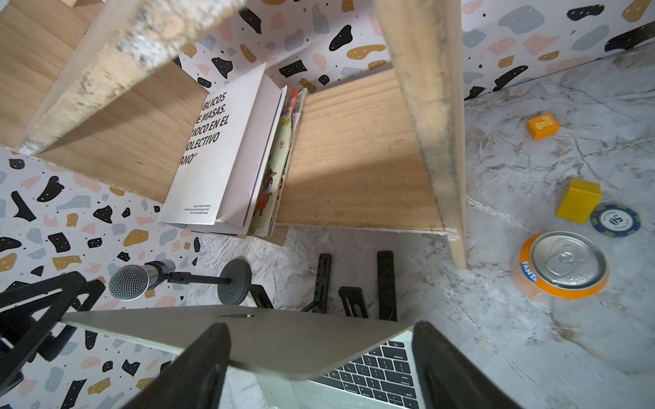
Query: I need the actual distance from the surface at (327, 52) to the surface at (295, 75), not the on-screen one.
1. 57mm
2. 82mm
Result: 2.
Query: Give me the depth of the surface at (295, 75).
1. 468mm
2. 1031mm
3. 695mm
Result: 1.
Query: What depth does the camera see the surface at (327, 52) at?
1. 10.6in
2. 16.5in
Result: 2.
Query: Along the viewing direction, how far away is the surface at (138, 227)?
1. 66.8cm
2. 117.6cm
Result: 1.
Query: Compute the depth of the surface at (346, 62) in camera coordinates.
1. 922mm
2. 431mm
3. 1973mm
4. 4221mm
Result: 2.
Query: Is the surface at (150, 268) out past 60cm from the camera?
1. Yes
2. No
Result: 2.
